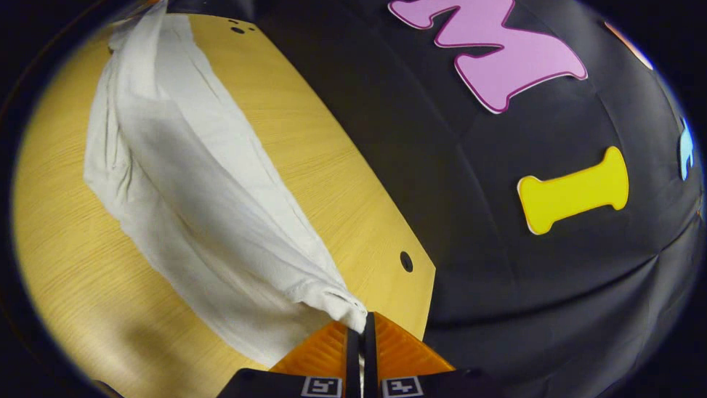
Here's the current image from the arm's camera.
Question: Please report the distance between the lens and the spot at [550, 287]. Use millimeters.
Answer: 439 mm

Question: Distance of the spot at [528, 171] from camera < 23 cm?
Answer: nope

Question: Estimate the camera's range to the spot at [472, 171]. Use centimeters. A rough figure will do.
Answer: 48 cm

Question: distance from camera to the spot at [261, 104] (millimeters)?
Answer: 396 mm

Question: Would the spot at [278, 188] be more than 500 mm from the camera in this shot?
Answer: nope

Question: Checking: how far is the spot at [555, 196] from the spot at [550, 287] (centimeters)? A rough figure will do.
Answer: 32 cm

